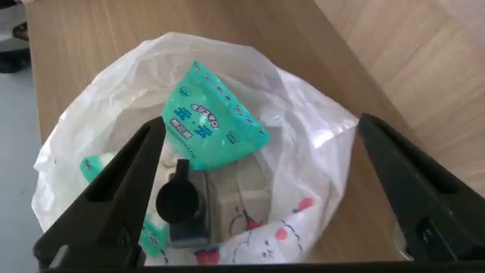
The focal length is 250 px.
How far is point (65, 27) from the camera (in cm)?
41.2
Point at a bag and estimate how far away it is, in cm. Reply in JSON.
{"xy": [265, 178], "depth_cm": 30.2}
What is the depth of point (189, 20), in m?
0.423
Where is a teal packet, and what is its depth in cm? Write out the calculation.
Position in the image: (216, 133)
Edges: (174, 90), (237, 159)
Apparent size = √((237 - 174)² + (159 - 90)²) = 93 px
True size ≈ 11.4 cm
Distance = focal length × true size / apparent size = 250 × 11.4 / 93 = 30.6 cm
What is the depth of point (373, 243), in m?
0.292
